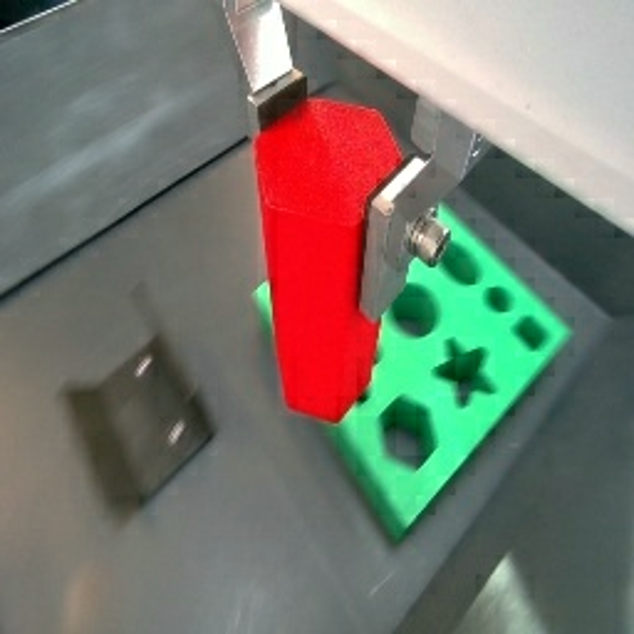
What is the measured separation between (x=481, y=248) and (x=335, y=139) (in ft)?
1.16

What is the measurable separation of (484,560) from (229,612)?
217 millimetres

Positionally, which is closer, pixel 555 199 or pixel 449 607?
pixel 449 607

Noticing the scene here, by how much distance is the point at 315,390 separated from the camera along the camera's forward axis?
0.17 m

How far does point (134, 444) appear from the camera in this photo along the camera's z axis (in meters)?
0.39

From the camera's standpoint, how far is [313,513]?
1.191ft

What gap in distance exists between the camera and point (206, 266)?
19.61 inches

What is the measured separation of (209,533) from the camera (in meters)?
0.36

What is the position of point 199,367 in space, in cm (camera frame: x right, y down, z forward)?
(-12.4, 4.3, 43.5)

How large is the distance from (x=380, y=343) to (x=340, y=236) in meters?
0.28

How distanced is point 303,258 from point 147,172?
19.74 inches

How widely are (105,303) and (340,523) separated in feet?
1.13

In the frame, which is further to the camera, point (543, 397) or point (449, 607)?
point (543, 397)

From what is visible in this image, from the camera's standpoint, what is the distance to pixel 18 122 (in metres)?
0.47

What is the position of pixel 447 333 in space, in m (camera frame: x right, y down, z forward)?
(0.137, 0.012, 0.386)

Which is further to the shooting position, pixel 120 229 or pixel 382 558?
pixel 120 229

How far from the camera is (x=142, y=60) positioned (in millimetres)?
534

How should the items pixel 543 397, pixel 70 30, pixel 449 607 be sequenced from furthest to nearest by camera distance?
pixel 70 30, pixel 543 397, pixel 449 607

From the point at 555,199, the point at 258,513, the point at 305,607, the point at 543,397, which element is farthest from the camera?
the point at 555,199

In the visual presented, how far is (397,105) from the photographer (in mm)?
588

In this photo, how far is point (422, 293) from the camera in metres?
0.42

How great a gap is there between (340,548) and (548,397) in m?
0.25

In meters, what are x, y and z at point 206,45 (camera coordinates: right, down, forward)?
(-0.154, -0.303, 0.572)
